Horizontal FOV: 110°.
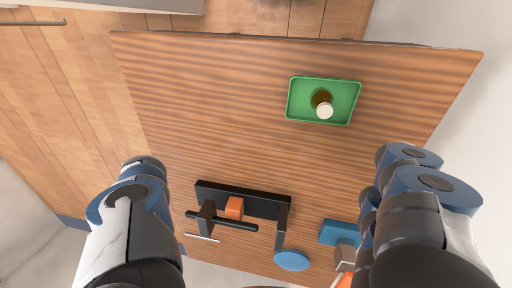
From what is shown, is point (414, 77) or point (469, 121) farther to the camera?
point (469, 121)

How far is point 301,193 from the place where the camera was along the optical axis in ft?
1.737

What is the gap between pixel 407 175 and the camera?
0.067m

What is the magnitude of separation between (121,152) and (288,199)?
6.677 ft

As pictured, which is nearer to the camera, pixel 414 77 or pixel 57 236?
pixel 414 77

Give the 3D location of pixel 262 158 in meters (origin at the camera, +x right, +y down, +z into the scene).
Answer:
(0.017, 0.039, 0.488)

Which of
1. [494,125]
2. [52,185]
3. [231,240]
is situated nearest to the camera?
[494,125]

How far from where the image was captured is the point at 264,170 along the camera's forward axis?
51.0cm

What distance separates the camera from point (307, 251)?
0.686m

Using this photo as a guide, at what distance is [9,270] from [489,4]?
515.1 cm

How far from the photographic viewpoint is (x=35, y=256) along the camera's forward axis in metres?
2.897

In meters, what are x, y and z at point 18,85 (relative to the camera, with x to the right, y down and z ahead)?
(-2.192, -0.540, 1.678)

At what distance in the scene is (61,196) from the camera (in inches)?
107.13

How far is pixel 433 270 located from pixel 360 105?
1.264ft

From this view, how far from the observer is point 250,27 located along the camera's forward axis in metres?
1.064

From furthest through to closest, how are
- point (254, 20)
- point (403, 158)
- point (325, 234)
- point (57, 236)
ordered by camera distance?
point (57, 236) → point (254, 20) → point (325, 234) → point (403, 158)

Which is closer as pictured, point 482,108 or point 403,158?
point 403,158

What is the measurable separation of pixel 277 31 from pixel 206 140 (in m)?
0.885

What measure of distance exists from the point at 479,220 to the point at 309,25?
105.1 centimetres

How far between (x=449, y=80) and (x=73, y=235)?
4.878 meters

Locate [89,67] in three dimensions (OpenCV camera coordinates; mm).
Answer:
(-1305, -600, 1425)

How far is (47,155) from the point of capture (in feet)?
7.233

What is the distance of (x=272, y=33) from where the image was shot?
105.8 cm
